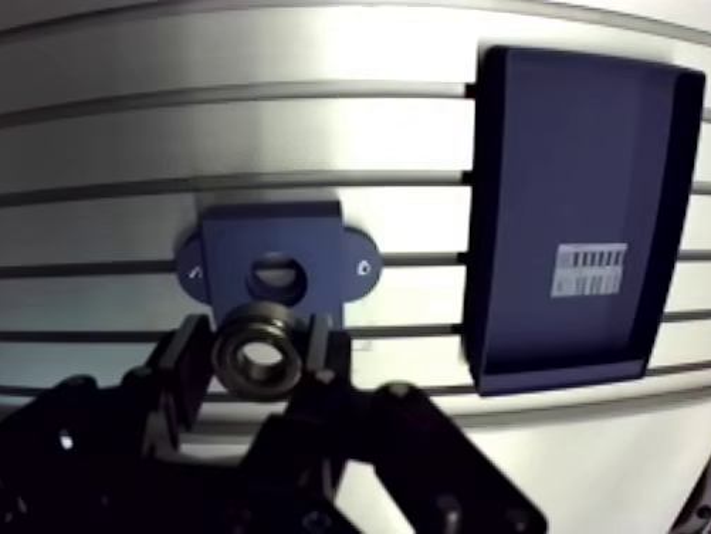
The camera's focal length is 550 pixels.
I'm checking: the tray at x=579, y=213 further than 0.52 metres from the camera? No
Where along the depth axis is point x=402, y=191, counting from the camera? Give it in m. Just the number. 0.303
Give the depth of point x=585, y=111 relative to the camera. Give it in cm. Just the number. 28.0
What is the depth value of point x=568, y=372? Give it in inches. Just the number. 13.0
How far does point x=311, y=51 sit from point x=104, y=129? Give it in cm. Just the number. 12.2
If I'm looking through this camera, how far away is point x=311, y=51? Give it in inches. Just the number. 10.5
